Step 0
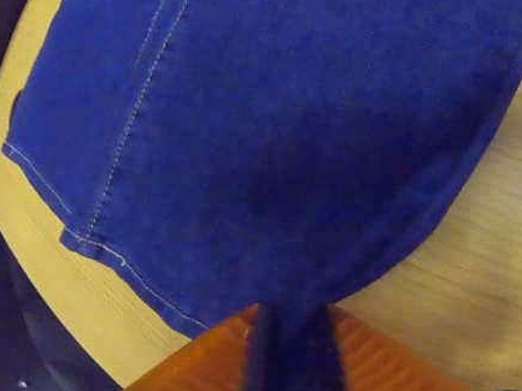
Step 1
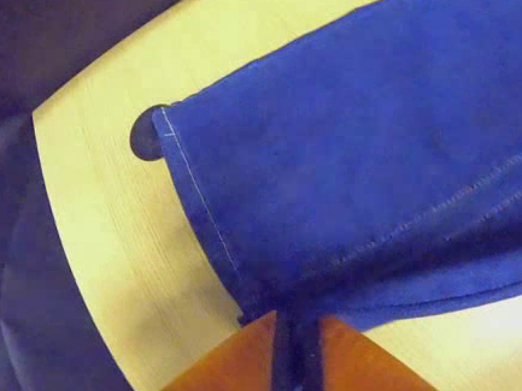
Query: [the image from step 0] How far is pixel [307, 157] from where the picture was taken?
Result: 0.165m
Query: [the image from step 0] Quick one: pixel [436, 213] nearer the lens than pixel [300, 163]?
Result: Yes
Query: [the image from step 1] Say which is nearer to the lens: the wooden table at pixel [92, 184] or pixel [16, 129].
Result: The wooden table at pixel [92, 184]
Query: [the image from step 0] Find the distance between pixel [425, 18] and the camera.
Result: 0.133m
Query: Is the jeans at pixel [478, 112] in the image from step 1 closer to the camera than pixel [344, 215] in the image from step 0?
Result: No
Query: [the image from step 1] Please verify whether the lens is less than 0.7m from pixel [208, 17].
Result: Yes
